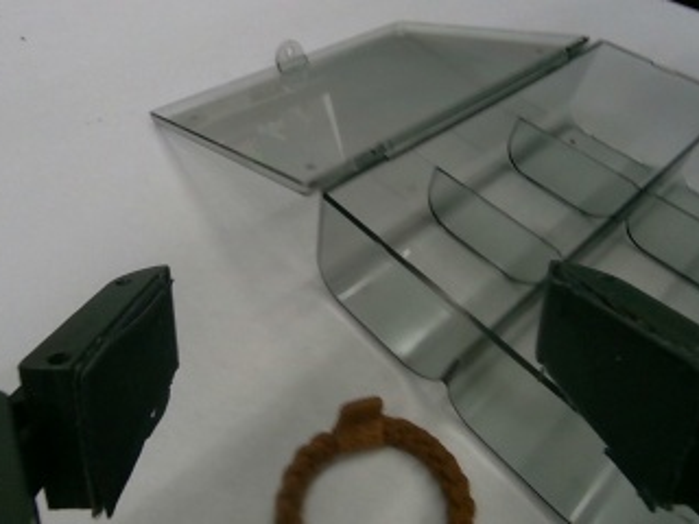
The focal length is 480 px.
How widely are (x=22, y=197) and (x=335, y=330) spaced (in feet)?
0.467

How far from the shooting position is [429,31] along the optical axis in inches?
12.61

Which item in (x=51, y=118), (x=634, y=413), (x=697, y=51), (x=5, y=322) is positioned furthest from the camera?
(x=697, y=51)

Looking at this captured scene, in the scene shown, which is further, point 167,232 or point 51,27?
point 51,27

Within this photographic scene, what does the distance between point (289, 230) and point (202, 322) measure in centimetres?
5.4

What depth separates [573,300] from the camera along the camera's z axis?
0.291ft

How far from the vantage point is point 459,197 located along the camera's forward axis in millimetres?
217

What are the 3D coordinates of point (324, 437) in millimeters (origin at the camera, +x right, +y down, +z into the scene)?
(-8, 51, 137)

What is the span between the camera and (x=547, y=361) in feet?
0.319

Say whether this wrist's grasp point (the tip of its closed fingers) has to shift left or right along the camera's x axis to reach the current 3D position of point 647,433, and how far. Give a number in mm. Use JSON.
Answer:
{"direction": "right", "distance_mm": 45}

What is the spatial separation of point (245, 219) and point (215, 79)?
109mm

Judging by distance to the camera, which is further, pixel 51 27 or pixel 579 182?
pixel 51 27

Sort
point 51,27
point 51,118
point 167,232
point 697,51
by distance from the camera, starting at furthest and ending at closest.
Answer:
point 697,51 > point 51,27 > point 51,118 > point 167,232

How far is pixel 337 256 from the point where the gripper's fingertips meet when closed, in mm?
46

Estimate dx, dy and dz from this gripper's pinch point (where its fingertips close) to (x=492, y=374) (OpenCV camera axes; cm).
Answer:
(4.0, 2.4, 2.2)

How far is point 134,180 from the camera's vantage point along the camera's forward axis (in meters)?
0.200

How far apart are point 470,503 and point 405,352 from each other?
50 mm

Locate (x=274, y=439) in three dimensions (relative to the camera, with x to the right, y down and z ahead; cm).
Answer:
(-2.3, 5.3, 14.0)

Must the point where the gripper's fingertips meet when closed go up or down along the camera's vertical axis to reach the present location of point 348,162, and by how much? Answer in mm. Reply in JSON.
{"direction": "up", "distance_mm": 41}

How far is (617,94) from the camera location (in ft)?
0.796

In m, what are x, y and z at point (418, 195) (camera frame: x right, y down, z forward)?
(0.030, -0.030, 0.215)

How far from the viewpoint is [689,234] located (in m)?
0.220

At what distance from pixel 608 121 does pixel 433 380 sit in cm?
17.8

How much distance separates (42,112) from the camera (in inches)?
8.71

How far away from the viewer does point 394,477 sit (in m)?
0.139

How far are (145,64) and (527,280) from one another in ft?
0.752
